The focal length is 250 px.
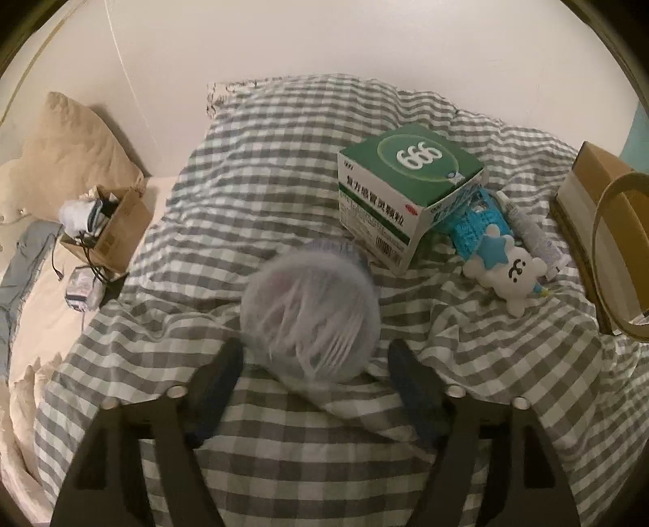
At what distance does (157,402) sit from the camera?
0.212ft

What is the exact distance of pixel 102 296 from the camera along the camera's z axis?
34.9 cm

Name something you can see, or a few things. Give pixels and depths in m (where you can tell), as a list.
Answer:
- pillow [77,150]
- white plush toy [503,264]: 0.147 m

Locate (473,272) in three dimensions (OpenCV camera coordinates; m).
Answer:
(0.121, -0.003, 0.165)

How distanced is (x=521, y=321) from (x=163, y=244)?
1.005 ft

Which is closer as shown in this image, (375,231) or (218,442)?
(218,442)

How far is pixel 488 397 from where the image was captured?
0.10m

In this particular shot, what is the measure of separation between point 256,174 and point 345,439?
233 mm

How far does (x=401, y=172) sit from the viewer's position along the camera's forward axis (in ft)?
0.46

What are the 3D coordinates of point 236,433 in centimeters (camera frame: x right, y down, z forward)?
(-3.5, 6.9, 9.1)

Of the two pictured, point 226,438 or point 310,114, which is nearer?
point 226,438

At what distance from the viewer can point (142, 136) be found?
1.371ft

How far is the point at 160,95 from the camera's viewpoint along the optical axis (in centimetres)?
33.2

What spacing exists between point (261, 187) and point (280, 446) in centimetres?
21.6

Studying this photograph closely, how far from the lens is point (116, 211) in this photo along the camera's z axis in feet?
1.11

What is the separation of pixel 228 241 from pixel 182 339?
10.4cm

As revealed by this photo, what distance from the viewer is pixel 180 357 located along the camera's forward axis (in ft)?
0.38

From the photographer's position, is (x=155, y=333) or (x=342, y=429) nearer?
(x=342, y=429)
